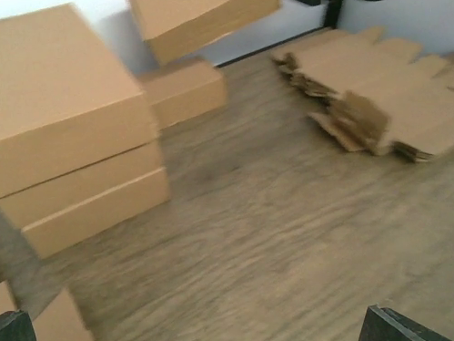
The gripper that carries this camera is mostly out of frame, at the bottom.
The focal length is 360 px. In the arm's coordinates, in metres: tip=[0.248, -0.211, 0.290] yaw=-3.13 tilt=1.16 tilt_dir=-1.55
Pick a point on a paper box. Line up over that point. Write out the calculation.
Paper box: pixel (29, 206)
Spot straight below the gripper: below the picture
Offset right in the picture ≈ -0.183 m
Offset up in the picture ≈ 0.208 m
Picture right, in the arm's axes = (cos(yaw), sin(yaw)) = (cos(-3.13), sin(-3.13)) = (-1.000, -0.012)
Picture up, in the arm's axes = (-sin(yaw), cos(yaw)) = (0.012, -1.000)
Move = offset right × picture right + offset up × picture up = -0.183 × (-1.000, -0.012) + 0.208 × (0.012, -1.000) = (0.185, -0.206) m
Goal = tip + move = (0.248, -0.211) + (0.185, -0.206) = (0.433, -0.417) m
Length of the move = √(0.185² + (-0.206)²) = 0.277 m
Lined up already (within 0.02 m)? 0.277 ≥ 0.02, so no
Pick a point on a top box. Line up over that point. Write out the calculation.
Top box: pixel (39, 102)
Spot straight below the gripper: below the picture
Offset right in the picture ≈ -0.149 m
Offset up in the picture ≈ 0.254 m
Picture right, in the arm's axes = (cos(yaw), sin(yaw)) = (cos(-3.13), sin(-3.13)) = (-1.000, -0.012)
Picture up, in the arm's axes = (-sin(yaw), cos(yaw)) = (0.012, -1.000)
Move = offset right × picture right + offset up × picture up = -0.149 × (-1.000, -0.012) + 0.254 × (0.012, -1.000) = (0.152, -0.252) m
Goal = tip + move = (0.248, -0.211) + (0.152, -0.252) = (0.400, -0.463) m
Length of the move = √(0.152² + (-0.252)²) = 0.294 m
Lined up already (within 0.02 m)? 0.294 ≥ 0.02, so no
